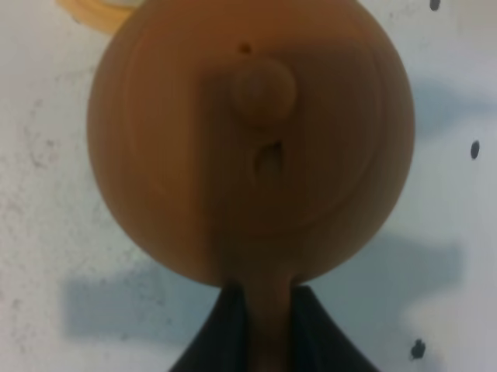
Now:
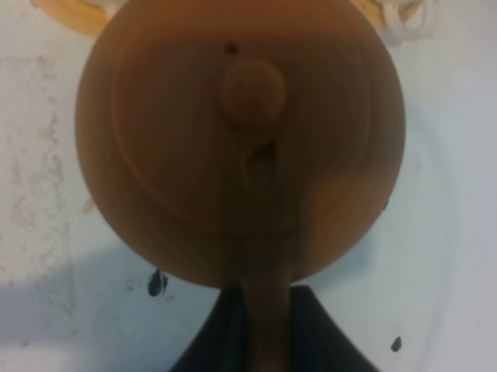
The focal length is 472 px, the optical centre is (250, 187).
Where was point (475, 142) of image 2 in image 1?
out of view
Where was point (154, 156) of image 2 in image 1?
[193, 133]
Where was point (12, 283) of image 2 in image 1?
[103, 281]
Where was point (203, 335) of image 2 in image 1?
on the gripper
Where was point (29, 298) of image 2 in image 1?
[121, 294]
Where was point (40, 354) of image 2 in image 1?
[140, 345]
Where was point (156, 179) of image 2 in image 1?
[199, 155]
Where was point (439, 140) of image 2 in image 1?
out of view
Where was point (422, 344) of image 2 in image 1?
out of view
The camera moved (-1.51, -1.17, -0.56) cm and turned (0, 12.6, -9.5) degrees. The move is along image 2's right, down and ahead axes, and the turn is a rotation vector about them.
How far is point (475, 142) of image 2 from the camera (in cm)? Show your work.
Match in image 1: out of view, so can't triangulate
Depth by eye ~ 31.5 cm
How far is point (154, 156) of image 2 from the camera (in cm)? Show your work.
Match in image 1: (193, 133)
Lens distortion: small
Without the rotation = (193, 133) rotated by (0, -12.6, 9.5) degrees = (94, 112)
Shift in x = 94 - 154 = -60 px
Pixels from centre = 94 - 250 = -156 px
Depth = (focal length * move right - pixels from centre * move ahead) / shift = (472 * (-1.51) - (-156) * (-0.56)) / (-60) = (-712.72 - 87.36) / (-60) = -800.08 / (-60) = 13.3 cm
